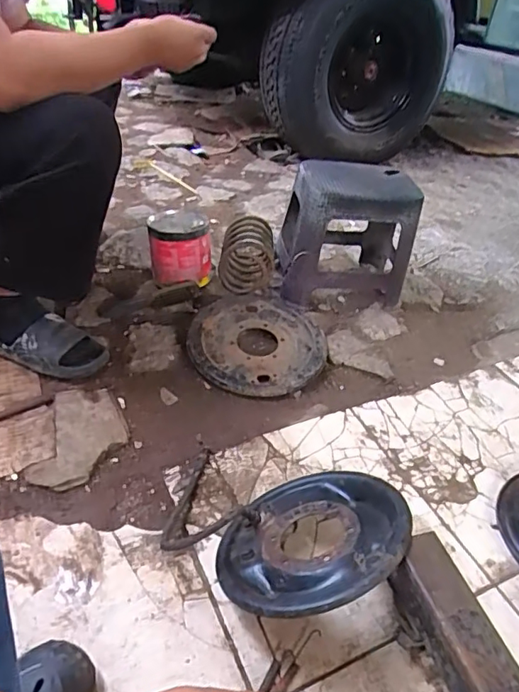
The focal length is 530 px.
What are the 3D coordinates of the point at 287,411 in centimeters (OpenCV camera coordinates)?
(5.6, 13.0, 105.3)

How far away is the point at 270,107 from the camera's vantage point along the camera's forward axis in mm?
1879

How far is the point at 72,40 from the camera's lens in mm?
783

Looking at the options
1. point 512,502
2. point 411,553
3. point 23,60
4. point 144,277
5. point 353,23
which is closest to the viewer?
point 411,553

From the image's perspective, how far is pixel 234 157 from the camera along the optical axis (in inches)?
82.30

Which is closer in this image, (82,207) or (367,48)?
(82,207)

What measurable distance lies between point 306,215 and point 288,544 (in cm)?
70.5

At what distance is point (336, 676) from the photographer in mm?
691

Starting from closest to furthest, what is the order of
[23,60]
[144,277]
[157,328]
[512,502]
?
[23,60]
[512,502]
[157,328]
[144,277]

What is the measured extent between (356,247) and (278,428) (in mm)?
719

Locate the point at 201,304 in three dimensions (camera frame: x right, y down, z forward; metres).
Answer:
(-0.143, -0.102, 1.310)

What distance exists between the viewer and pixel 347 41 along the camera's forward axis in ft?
5.755

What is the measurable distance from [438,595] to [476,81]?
44.54 inches

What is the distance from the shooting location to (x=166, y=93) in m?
2.564

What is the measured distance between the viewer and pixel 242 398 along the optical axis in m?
1.064

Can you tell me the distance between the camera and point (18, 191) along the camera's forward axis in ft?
2.635

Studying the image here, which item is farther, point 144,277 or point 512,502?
point 144,277

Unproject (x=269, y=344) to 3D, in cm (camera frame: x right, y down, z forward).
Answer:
(2.3, -0.2, 119.2)

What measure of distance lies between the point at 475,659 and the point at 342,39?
1.787m

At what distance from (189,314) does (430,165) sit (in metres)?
1.555

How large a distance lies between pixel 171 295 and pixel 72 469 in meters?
0.514

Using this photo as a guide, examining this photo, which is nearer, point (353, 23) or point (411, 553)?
point (411, 553)

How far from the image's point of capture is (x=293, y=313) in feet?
4.088
